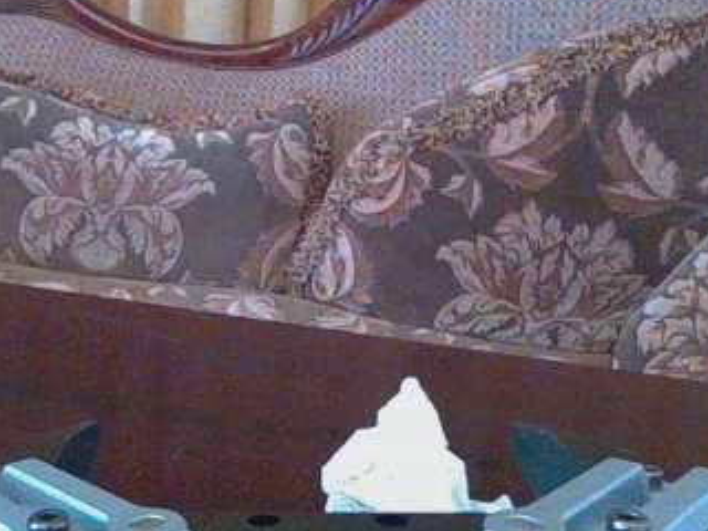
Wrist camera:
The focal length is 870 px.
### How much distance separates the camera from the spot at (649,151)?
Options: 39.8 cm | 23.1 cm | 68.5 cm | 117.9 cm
117.9 cm

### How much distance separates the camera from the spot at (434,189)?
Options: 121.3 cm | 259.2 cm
121.3 cm

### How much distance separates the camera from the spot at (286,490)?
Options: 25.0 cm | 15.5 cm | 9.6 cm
25.0 cm

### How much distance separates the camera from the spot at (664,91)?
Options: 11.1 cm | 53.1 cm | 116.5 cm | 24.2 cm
116.5 cm

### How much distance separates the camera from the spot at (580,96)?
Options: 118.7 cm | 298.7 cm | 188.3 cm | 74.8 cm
118.7 cm

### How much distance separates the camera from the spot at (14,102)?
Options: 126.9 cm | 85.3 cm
126.9 cm

